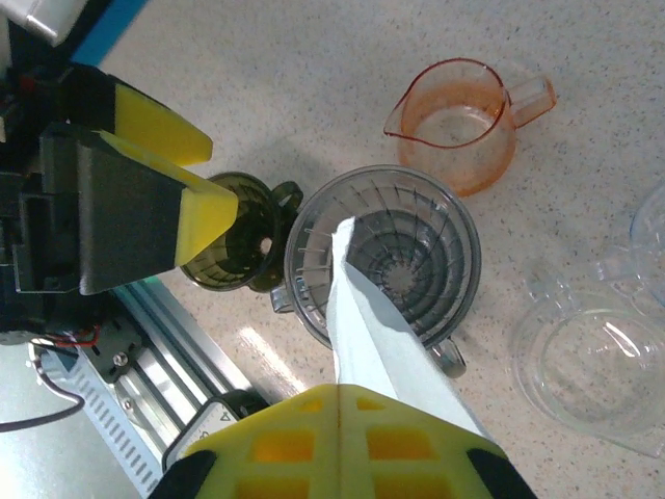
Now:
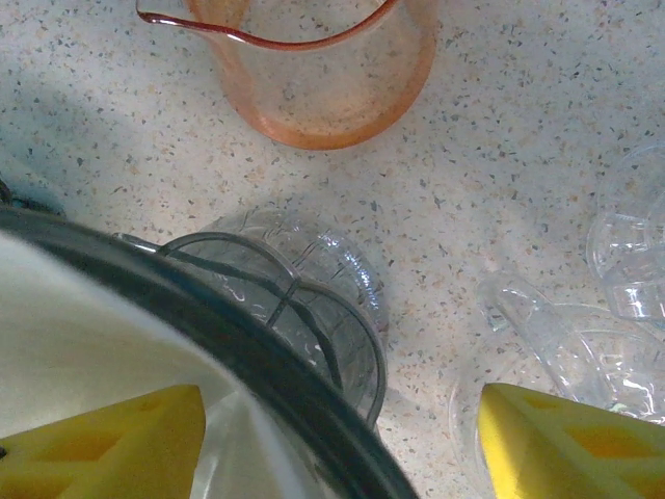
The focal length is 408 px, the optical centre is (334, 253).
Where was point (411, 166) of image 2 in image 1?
[496, 212]
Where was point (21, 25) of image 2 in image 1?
[305, 129]
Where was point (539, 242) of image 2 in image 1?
[571, 261]
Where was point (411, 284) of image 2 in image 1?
[490, 276]
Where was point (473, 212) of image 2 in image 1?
[530, 239]
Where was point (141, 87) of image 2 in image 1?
[357, 161]
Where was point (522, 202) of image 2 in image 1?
[561, 236]
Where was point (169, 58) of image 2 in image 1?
[374, 148]
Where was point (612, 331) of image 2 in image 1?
[617, 320]
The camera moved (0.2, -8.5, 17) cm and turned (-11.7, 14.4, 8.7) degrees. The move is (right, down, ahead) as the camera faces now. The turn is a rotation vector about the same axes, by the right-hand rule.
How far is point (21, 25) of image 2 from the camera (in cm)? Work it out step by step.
In image 1: (305, 129)
Lens distortion: small
Without the rotation = (305, 129) rotated by (11.7, -14.4, -8.7) degrees = (161, 35)
Shift in x = 161 - 21 = 140 px
Pixels from centre = 161 - 334 = -173 px
Depth = (focal length × move right - pixels from centre × move ahead) / shift = (408 × 0.2 - (-173) × 17) / 140 = (81.6 - (-2941)) / 140 = 3022.6 / 140 = 21.6 cm
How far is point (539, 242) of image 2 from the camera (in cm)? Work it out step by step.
In image 1: (571, 261)
Lens distortion: small
Without the rotation = (571, 261) rotated by (11.7, -14.4, -8.7) degrees = (446, 154)
Shift in x = 446 - 539 = -93 px
Pixels from centre = 446 - 334 = 112 px
Depth = (focal length × move right - pixels from centre × move ahead) / shift = (408 × 0.2 - 112 × 17) / (-93) = (81.6 - 1904) / (-93) = -1822.4 / (-93) = 19.6 cm
